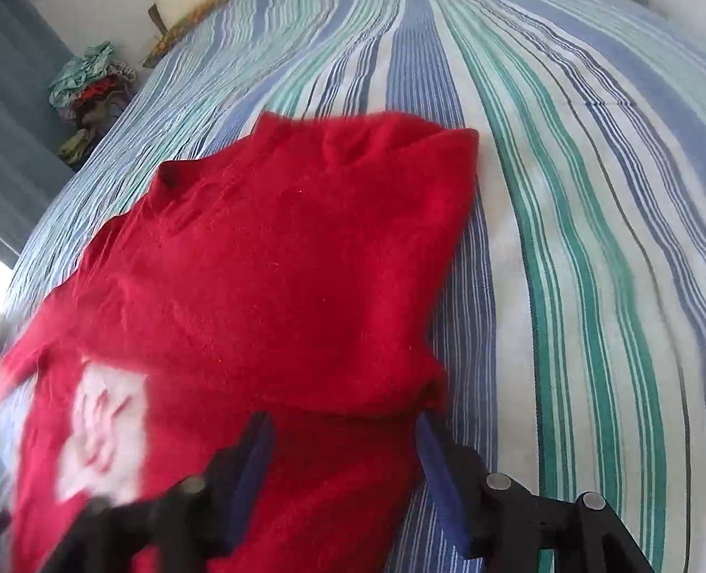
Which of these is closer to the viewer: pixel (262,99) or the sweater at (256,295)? The nearer one is the sweater at (256,295).
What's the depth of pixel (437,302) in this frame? About 0.127m from the camera.
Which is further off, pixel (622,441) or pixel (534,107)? Pixel (534,107), it's more distant.
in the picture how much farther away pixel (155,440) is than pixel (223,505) The gap is 0.064m.
